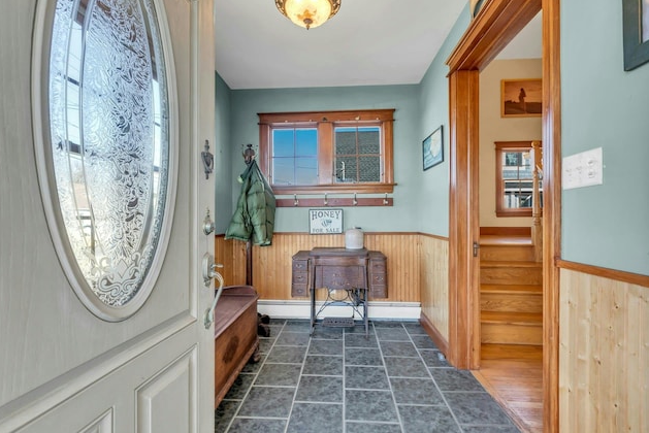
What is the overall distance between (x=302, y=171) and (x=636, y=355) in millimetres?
2980

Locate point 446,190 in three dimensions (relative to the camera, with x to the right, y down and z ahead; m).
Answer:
(1.03, -0.22, 2.41)

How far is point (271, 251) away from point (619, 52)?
3099 mm

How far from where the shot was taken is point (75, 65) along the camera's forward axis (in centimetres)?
53

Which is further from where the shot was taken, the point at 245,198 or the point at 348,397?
the point at 245,198

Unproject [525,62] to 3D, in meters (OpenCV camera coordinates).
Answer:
(2.53, -1.94, 3.58)

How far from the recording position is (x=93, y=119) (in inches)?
22.7

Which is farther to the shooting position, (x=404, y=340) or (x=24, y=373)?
(x=404, y=340)

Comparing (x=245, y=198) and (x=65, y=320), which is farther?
(x=245, y=198)

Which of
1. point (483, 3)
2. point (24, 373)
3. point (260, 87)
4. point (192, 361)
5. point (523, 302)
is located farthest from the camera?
point (260, 87)

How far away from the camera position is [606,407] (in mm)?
960

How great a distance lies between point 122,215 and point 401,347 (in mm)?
2520

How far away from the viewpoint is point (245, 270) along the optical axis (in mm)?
3382

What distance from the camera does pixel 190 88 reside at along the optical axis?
34.5 inches

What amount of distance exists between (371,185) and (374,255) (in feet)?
2.71

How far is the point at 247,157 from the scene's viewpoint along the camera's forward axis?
10.4 feet

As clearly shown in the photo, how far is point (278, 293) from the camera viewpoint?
3.37 metres

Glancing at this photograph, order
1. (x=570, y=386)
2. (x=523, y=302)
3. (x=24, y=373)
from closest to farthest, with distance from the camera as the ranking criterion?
(x=24, y=373) < (x=570, y=386) < (x=523, y=302)

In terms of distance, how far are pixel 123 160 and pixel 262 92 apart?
3077mm

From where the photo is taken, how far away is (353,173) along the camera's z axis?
337cm

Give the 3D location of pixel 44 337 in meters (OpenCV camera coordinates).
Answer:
(-0.44, 0.19, 0.45)

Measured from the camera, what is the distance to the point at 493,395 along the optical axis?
1858mm

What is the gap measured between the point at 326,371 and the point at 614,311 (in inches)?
69.8
